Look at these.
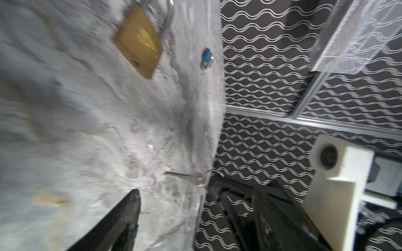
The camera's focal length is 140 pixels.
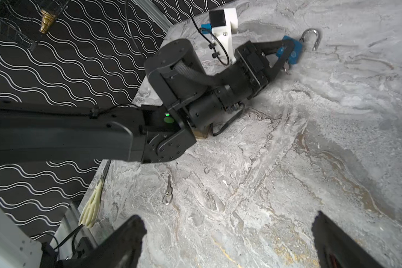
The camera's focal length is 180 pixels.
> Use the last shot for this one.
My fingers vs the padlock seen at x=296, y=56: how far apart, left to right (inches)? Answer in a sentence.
It's 4.9 inches to the right.
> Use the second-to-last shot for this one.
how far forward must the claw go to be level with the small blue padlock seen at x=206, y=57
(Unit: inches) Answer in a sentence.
That'd be 13.0 inches.
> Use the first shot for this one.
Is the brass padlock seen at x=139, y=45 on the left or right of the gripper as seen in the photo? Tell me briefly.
Left, as far as I can tell.
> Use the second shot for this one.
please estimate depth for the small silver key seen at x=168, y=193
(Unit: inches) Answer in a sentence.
It's 15.0 inches away.
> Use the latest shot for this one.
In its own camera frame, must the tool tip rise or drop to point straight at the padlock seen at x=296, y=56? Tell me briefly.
Up, in its own frame.
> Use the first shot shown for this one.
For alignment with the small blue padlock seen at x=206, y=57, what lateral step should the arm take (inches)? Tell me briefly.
Around 1.1 inches to the right.
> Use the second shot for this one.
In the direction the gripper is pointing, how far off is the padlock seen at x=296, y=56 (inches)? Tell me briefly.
Something like 10.8 inches.
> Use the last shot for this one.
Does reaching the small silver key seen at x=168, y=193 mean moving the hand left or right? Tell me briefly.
Left, judging by the image.
